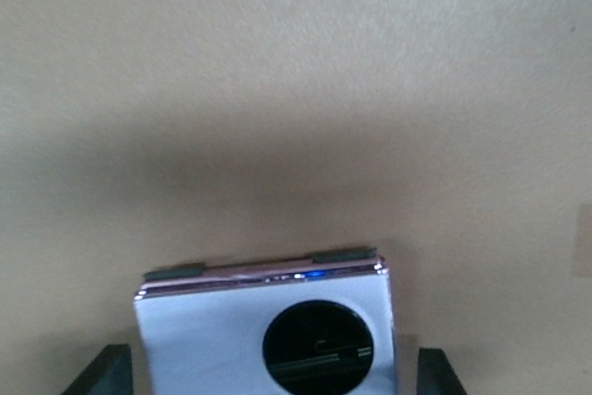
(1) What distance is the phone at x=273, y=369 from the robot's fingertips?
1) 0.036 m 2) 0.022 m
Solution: 2) 0.022 m
